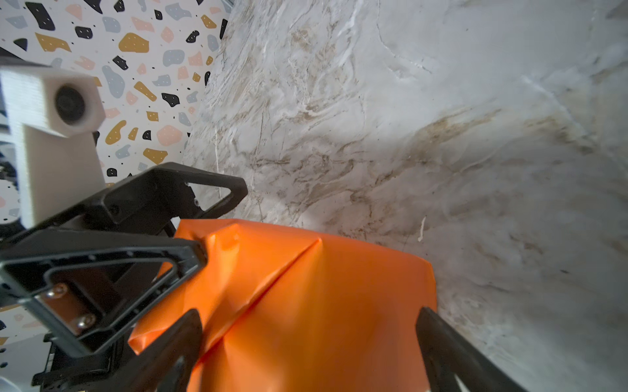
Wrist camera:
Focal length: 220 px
Input: Depth-wise, which is further back, the spot at (295, 345) or the spot at (534, 319)?
Output: The spot at (534, 319)
Input: From the camera, how far is the spot at (230, 29)? A rough figure will do. Spell it out.
Output: Fifty-seven centimetres
Input: I need to know which of the spot at (65, 47) and the spot at (554, 178) is farther from the camera.
Output: The spot at (65, 47)
Input: From where this photo was taken, how far away is the spot at (368, 81)? A rough figure will do. Spell it out.
Output: Twenty-three centimetres
